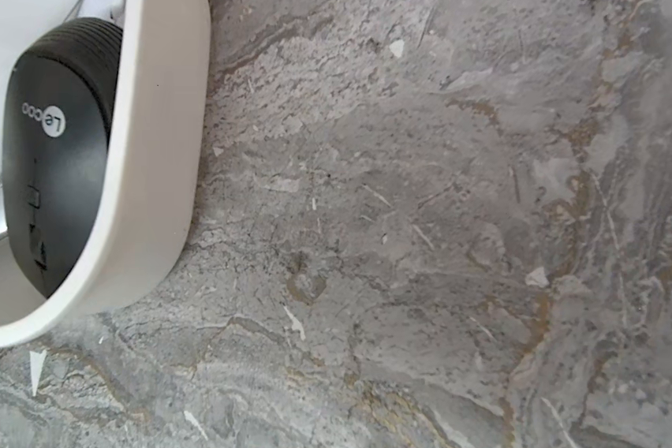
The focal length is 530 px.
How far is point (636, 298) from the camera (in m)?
0.154
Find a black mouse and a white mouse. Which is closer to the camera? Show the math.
Black mouse: at (59, 99), depth ≈ 17.0 cm
White mouse: at (12, 4), depth ≈ 21.6 cm
Depths: 17.0 < 21.6
Answer: black mouse
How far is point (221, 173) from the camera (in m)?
0.213
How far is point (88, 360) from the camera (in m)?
0.228
